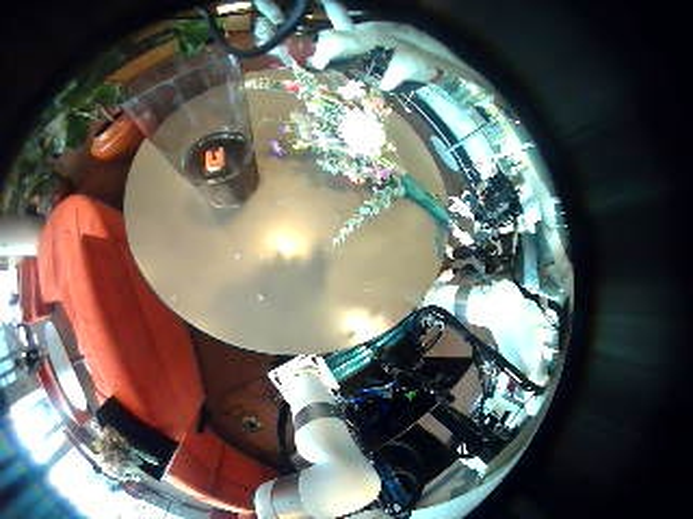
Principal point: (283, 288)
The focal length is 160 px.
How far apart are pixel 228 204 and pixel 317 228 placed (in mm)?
171

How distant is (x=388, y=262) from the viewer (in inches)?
11.99

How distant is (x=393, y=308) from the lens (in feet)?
1.02

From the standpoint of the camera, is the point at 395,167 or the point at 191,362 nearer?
the point at 395,167

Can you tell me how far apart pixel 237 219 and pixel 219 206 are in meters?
0.04

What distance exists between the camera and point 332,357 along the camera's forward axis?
386mm

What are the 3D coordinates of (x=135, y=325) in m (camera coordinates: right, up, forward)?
(-0.643, -0.166, 0.540)

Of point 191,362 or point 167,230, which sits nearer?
point 167,230

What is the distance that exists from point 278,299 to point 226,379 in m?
1.00

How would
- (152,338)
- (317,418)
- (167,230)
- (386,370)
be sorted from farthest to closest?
1. (152,338)
2. (386,370)
3. (167,230)
4. (317,418)

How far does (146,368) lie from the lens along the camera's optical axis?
52.1 cm

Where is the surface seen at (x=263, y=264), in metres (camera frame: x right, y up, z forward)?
(-0.035, 0.042, 0.290)

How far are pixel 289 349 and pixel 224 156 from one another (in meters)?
0.34

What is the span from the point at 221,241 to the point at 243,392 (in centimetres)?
111.2

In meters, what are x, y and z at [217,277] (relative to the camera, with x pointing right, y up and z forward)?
(-0.120, 0.018, 0.287)

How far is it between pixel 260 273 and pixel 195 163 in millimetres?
203

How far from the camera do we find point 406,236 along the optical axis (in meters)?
0.30

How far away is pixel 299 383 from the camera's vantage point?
0.34 meters

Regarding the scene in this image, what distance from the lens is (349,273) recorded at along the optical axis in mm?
301

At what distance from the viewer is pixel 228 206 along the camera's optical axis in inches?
10.91

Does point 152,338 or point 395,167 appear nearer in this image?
point 395,167

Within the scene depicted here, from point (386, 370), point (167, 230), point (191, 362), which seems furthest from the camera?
point (191, 362)

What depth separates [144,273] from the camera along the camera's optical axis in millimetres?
277
